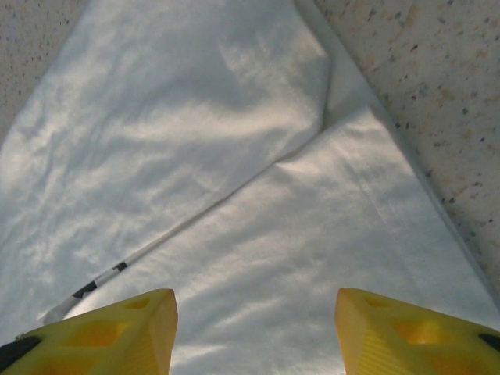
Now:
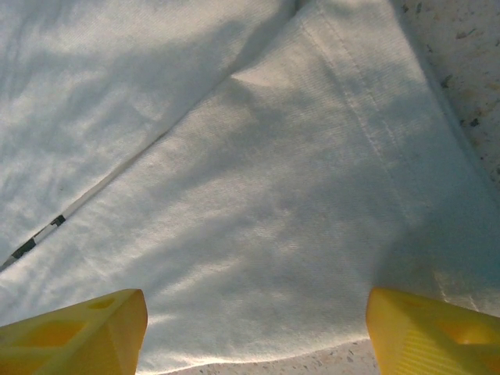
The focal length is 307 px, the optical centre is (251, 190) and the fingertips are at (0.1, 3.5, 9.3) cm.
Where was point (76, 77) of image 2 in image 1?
[149, 156]
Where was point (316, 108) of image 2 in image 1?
[339, 189]
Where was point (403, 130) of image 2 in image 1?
[402, 206]
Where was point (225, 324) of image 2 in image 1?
[269, 351]
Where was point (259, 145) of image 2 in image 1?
[297, 213]
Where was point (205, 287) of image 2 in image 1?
[252, 321]
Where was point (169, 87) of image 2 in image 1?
[226, 169]
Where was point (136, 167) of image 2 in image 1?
[195, 226]
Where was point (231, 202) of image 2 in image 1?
[274, 254]
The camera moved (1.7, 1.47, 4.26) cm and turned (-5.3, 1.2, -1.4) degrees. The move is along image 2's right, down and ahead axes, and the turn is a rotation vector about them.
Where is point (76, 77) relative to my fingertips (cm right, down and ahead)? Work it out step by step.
In image 1: (149, 156)
Lens distortion: small
With the camera's turn undone = (149, 156) rotated by (5.3, -1.2, 1.4) degrees = (141, 124)
Parallax in x = 141 − 76 = 65 px
Pixels from centre = 141 − 251 = -110 px
Depth = (focal length × move right − pixels from centre × move ahead) ÷ parallax = (307 × 1.7 − (-110) × 4.26) ÷ 65 = (521.9 − (-468.6)) ÷ 65 = 990.5 ÷ 65 = 15.2 cm
Right of the camera = (x − centre x) × depth ÷ focal length = (76 − 251) × 15.2 ÷ 307 = -8.7 cm
Down from the camera = (y − centre y) × depth ÷ focal length = (77 − 190) × 15.2 ÷ 307 = -5.6 cm
Offset = (right, down, depth) − fingertips = (-8.7, -5.6, 15.2) − (0.1, 3.5, 9.3) = (-8.8, -9.1, 5.9) cm
Is that point where the fingertips would close? no
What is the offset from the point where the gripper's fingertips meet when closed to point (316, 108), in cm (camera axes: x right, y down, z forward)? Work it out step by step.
In image 1: (339, 189)
Lens distortion: small
With the camera's turn undone = (339, 189) rotated by (5.3, -1.2, 1.4) degrees = (333, 163)
Parallax in y = 163 − 108 = 55 px
Pixels from centre = 163 − 190 = -27 px
Depth = (focal length × move down − pixels from centre × move ahead) ÷ parallax = (307 × 1.47 − (-27) × 4.26) ÷ 55 = (451.29 − (-115.02)) ÷ 55 = 566.31 ÷ 55 = 10.3 cm
Right of the camera = (x − centre x) × depth ÷ focal length = (316 − 251) × 10.3 ÷ 307 = 2.2 cm
Down from the camera = (y − centre y) × depth ÷ focal length = (108 − 190) × 10.3 ÷ 307 = -2.8 cm
Offset = (right, down, depth) − fingertips = (2.2, -2.8, 10.3) − (0.1, 3.5, 9.3) = (2.1, -6.3, 1.0) cm
Is that point where the fingertips would close? no
